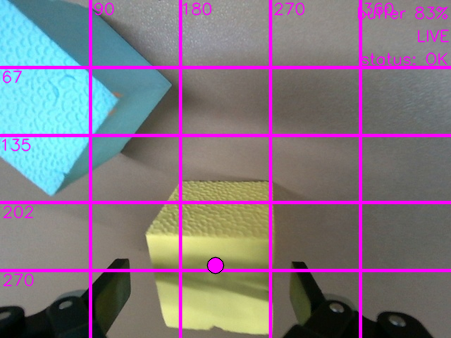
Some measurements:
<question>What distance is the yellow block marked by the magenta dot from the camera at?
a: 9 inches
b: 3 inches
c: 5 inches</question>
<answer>c</answer>
